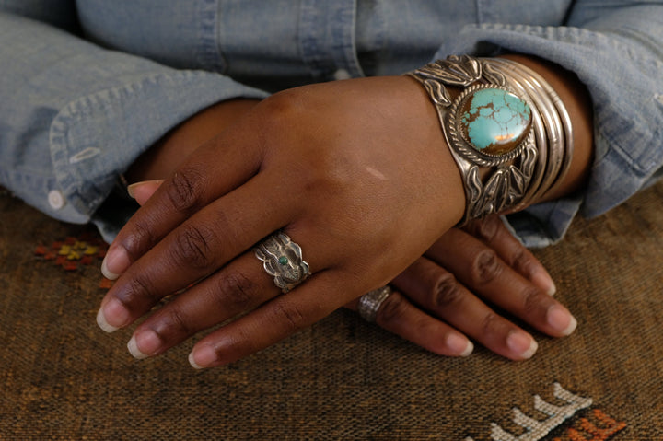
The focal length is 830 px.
In reality, the silver ring at pixel x=283, y=261 is two centimetres wide.
Width-wise, the turquoise stone at pixel x=494, y=121 comes in at three centimetres.
For the sterling silver jewelry at pixel x=500, y=131, the width is seven centimetres.
